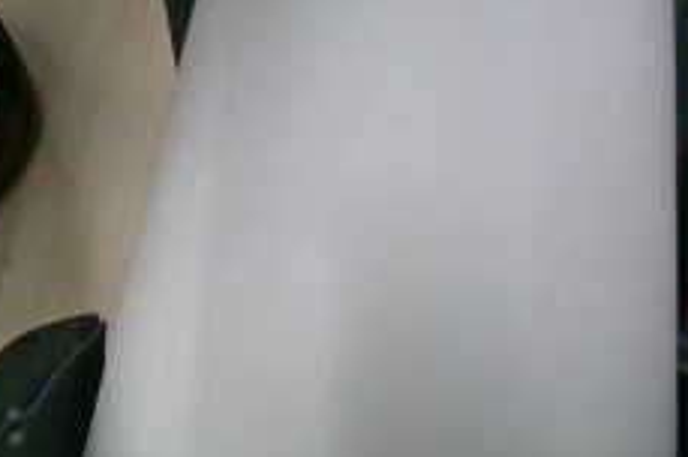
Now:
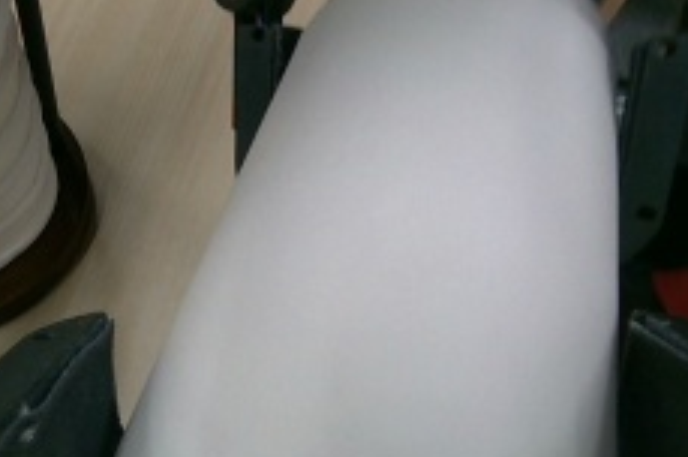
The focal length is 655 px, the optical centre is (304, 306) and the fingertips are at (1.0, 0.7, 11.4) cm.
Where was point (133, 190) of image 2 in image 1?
[78, 76]
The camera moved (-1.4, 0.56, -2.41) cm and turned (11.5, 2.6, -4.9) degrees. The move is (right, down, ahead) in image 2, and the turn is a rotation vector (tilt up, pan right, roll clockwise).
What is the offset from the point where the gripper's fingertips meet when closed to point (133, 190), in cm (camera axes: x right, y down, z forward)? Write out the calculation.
Match in image 1: (78, 76)
Lens distortion: small
Without the rotation = (78, 76) rotated by (-11.5, -2.6, 4.9) degrees = (71, 194)
Shift in x = 71 - 133 = -62 px
Pixels from centre = 71 - 304 = -233 px
Depth = (focal length * move right - pixels from centre * move ahead) / shift = (655 * (-1.4) - (-233) * (-2.41)) / (-62) = (-917 - 561.53) / (-62) = -1478.53 / (-62) = 23.8 cm
Right of the camera = (x - centre x) * depth / focal length = (133 - 304) * 23.8 / 655 = -6.2 cm
Down from the camera = (y - centre y) * depth / focal length = (190 - 306) * 23.8 / 655 = -4.2 cm
Offset = (right, down, depth) - fingertips = (-6.2, -4.2, 23.8) - (1.0, 0.7, 11.4) = (-7.2, -4.9, 12.4) cm
If I closed now, would that point be between the fingertips? no
